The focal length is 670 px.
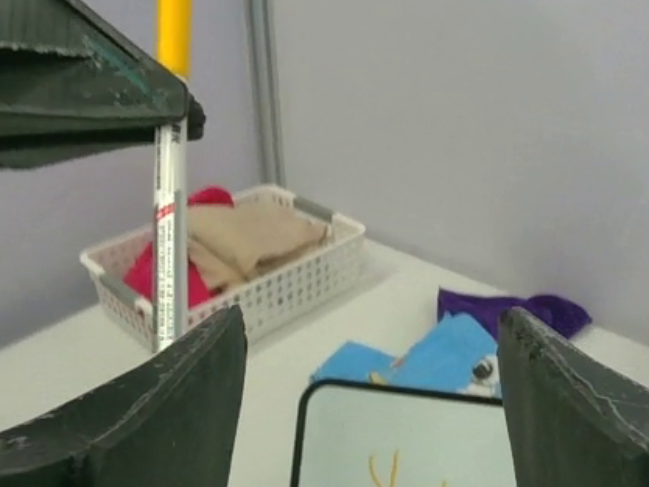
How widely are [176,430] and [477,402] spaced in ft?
1.095

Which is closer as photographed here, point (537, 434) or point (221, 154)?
point (537, 434)

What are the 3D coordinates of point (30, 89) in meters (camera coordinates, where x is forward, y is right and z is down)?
(0.223, -0.093, -0.049)

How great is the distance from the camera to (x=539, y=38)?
0.724 meters

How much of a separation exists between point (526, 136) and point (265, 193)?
0.382 meters

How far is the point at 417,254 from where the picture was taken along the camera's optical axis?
0.965 m

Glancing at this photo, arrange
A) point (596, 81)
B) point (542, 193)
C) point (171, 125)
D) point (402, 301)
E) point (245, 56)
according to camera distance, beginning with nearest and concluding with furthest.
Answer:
point (171, 125), point (596, 81), point (542, 193), point (402, 301), point (245, 56)

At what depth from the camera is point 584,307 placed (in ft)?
2.640

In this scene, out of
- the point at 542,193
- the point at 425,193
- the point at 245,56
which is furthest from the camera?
the point at 245,56

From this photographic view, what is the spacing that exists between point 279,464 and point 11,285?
0.433 metres

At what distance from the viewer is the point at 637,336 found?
0.768 m

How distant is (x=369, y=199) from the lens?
0.993m

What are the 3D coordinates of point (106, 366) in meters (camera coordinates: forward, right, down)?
(0.769, -0.240, 0.137)

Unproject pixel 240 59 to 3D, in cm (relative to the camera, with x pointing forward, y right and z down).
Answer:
(99.9, -12.0, -26.9)

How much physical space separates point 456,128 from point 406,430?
0.514 metres

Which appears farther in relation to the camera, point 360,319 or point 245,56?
point 245,56

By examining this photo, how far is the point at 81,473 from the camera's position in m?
0.069

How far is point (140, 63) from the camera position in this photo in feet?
0.728

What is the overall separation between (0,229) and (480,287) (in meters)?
0.592

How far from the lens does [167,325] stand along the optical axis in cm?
22.0

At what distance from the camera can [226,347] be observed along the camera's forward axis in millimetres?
128

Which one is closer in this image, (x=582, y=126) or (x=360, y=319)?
(x=582, y=126)

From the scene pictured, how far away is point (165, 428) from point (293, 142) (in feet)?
3.235
